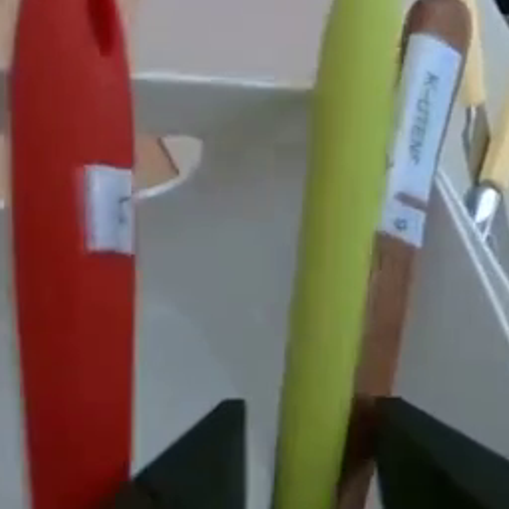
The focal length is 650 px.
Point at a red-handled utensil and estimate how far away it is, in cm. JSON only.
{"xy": [72, 142], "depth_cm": 7.7}
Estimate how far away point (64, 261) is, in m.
0.078
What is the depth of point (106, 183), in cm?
8.0
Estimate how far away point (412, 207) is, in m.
0.100
